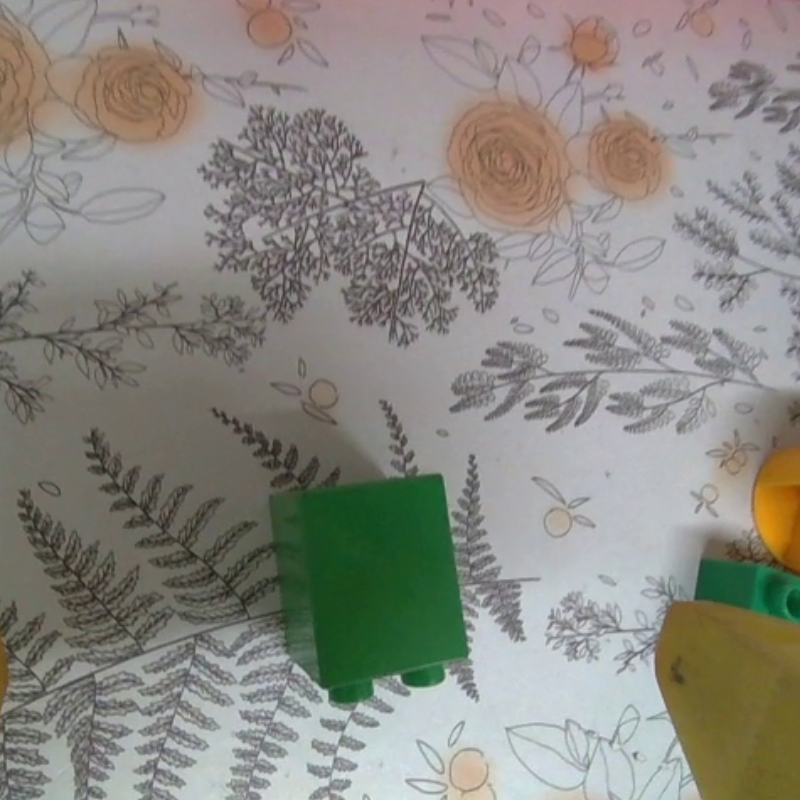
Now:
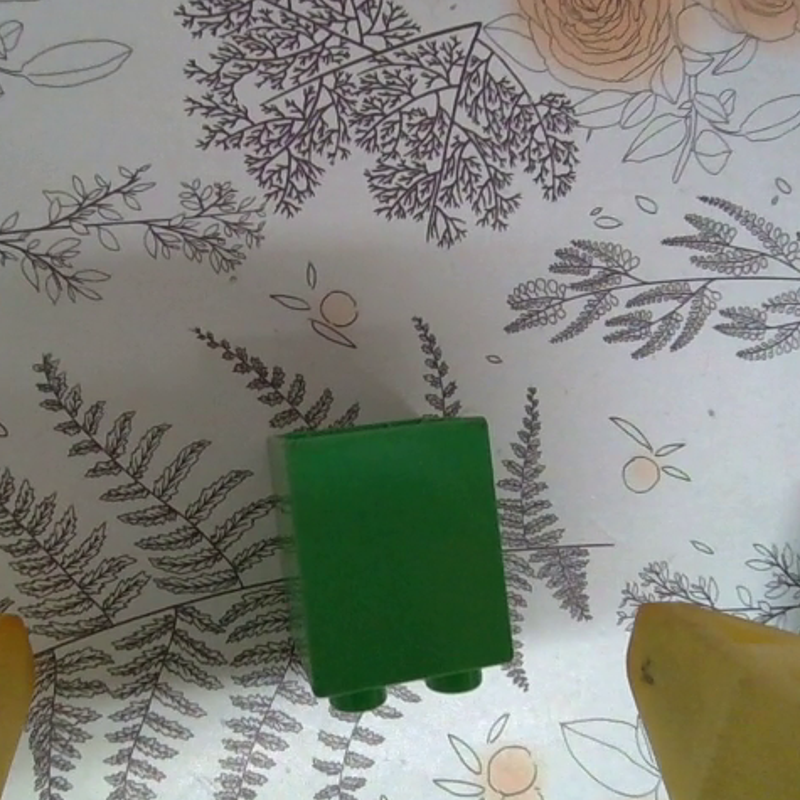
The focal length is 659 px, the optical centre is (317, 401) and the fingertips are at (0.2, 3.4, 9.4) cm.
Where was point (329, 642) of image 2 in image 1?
[331, 645]
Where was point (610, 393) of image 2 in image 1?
[531, 459]
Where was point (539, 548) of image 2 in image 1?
[483, 582]
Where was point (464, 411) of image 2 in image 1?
[422, 472]
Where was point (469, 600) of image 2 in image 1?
[434, 612]
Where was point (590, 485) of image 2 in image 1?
[519, 532]
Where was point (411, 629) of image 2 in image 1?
[392, 634]
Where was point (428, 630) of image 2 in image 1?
[405, 635]
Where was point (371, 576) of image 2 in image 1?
[361, 594]
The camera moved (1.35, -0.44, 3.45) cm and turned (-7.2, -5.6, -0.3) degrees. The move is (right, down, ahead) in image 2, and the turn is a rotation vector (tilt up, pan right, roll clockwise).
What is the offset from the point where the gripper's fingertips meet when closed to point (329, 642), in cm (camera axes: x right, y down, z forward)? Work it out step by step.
Match in image 1: (331, 645)
Lens distortion: small
With the camera's turn undone = (331, 645) rotated by (7.2, 5.6, 0.3) degrees = (393, 556)
Parallax in y = 556 - 642 = -86 px
Pixels from centre = 556 - 401 = 155 px
Depth = (focal length * move down - pixels from centre * move ahead) / parallax = (659 * (-0.44) - 155 * 3.45) / (-86) = (-289.96 - 534.75) / (-86) = -824.71 / (-86) = 9.6 cm
Right of the camera = (x - centre x) * depth / focal length = (329 - 317) * 9.6 / 659 = 0.2 cm
Down from the camera = (y - centre y) * depth / focal length = (642 - 401) * 9.6 / 659 = 3.5 cm
Offset = (right, down, depth) - fingertips = (0.2, 3.5, 9.6) - (0.2, 3.4, 9.4) = (0.0, 0.1, 0.2) cm
Between the fingers? yes
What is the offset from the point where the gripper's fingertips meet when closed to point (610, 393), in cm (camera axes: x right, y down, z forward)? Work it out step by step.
Match in image 1: (531, 459)
Lens distortion: small
With the camera's turn undone = (531, 459) rotated by (7.2, 5.6, 0.3) degrees = (604, 378)
Parallax in y = 378 - 393 = -15 px
Pixels from centre = 378 - 401 = -23 px
Depth = (focal length * move down - pixels from centre * move ahead) / parallax = (659 * (-0.44) - (-23) * 3.45) / (-15) = (-289.96 - (-79.35)) / (-15) = -210.61 / (-15) = 14.0 cm
Right of the camera = (x - centre x) * depth / focal length = (610 - 317) * 14.0 / 659 = 6.2 cm
Down from the camera = (y - centre y) * depth / focal length = (393 - 401) * 14.0 / 659 = -0.2 cm
Offset = (right, down, depth) - fingertips = (6.2, -0.2, 14.0) - (0.2, 3.4, 9.4) = (6.0, -3.6, 4.6) cm
Between the fingers? no
